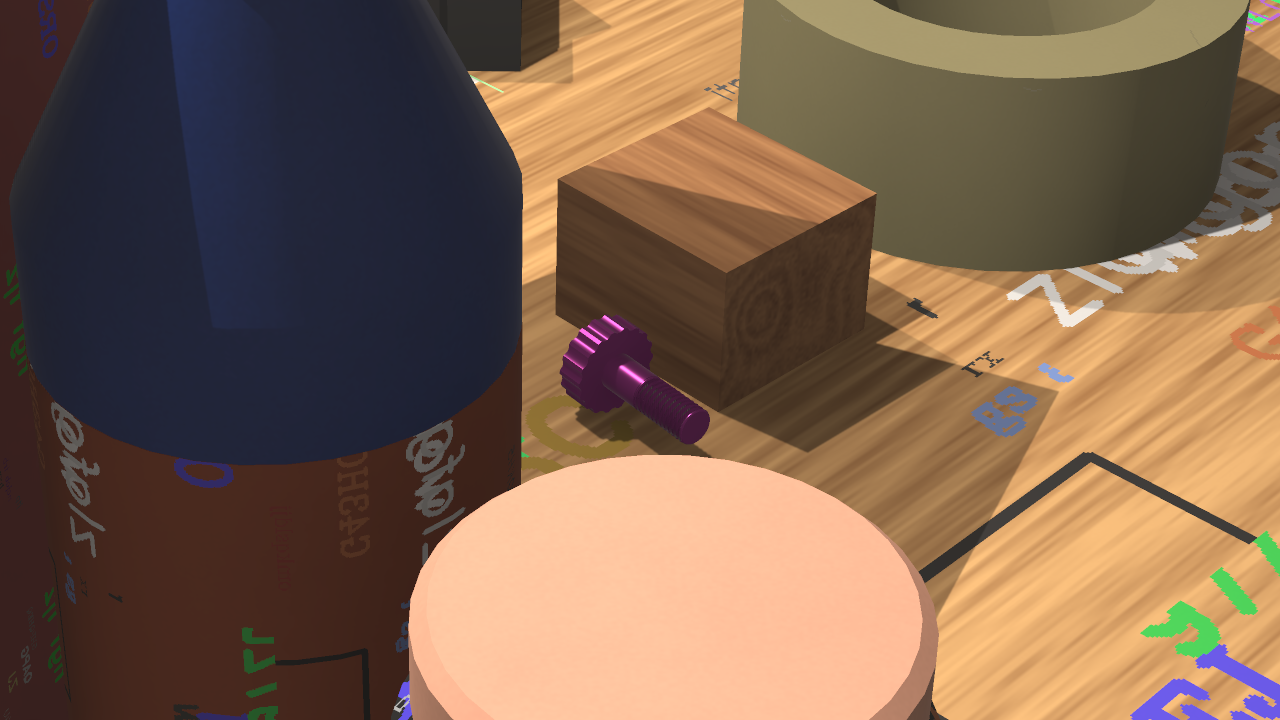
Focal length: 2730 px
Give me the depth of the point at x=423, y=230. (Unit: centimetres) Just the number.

32.8

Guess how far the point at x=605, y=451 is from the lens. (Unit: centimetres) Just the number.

53.9

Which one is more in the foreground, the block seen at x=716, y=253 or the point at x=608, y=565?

point at x=608, y=565

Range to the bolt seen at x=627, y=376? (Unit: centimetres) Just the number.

53.8

